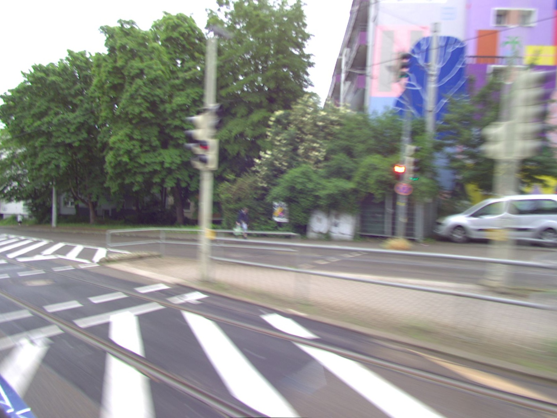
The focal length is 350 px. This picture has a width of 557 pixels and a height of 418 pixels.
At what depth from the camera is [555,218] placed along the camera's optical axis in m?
11.7

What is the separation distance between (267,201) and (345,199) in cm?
512

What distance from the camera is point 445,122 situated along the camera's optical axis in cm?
1522

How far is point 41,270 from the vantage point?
8401mm

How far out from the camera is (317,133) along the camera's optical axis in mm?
18201

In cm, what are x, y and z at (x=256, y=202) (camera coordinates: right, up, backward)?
(-119, 36, -1899)

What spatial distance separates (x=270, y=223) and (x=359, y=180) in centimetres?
567

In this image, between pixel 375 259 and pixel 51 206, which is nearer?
pixel 375 259

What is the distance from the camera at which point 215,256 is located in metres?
10.7

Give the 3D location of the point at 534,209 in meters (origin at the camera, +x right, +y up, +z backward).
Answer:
(8.75, -0.03, -12.09)

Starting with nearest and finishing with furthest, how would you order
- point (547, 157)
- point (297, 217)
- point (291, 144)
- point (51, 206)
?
1. point (547, 157)
2. point (297, 217)
3. point (291, 144)
4. point (51, 206)

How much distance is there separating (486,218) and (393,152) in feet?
16.2

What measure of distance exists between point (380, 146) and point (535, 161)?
601cm

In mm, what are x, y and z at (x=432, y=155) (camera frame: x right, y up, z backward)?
(6613, 2242, -15100)

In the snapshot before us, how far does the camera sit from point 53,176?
3134 cm

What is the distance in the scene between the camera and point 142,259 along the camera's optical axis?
10.3 m

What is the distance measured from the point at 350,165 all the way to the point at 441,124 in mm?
4461

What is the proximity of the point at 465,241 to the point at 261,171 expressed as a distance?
1066 cm

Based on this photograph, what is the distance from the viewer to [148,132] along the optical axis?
25185mm

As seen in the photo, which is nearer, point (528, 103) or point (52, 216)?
point (528, 103)

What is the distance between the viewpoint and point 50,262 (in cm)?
977

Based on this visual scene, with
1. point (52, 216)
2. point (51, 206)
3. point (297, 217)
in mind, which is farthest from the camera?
point (52, 216)

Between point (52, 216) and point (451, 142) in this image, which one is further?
point (52, 216)
